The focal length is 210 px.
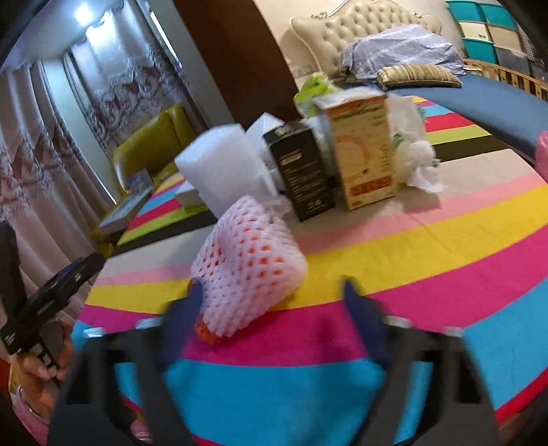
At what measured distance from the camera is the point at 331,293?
143 millimetres

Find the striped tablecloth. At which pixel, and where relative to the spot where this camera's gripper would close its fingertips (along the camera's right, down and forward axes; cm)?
(427, 240), offset (12.1, -2.6, 0.5)

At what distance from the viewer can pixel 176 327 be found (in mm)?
79

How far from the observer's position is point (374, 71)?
111.7 cm

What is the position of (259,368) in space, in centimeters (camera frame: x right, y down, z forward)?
(-0.9, 9.7, 12.1)

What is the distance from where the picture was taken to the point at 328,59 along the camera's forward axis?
1.418m

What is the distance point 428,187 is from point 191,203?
35.0cm

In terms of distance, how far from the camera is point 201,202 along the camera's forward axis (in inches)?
13.40

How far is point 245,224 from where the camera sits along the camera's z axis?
13.7cm

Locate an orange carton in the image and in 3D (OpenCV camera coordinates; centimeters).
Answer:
(362, 151), at (7.2, -6.1, 15.3)

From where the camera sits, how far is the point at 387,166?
0.530 feet

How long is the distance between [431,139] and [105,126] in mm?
2379

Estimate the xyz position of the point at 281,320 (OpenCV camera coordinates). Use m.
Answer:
(0.006, 0.068, 0.143)

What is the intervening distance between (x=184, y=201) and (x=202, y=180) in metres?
0.188

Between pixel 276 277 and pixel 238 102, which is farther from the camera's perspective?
pixel 238 102

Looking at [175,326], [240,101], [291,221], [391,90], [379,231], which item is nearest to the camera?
[175,326]

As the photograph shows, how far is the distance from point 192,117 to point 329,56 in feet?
4.374

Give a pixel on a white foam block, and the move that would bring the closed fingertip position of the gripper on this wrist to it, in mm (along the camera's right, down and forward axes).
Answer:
[219,168], offset (-52, -91, 63)

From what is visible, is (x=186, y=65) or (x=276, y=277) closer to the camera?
(x=276, y=277)

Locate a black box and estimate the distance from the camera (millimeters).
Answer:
(301, 171), 176 millimeters

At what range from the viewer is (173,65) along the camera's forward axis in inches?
47.82
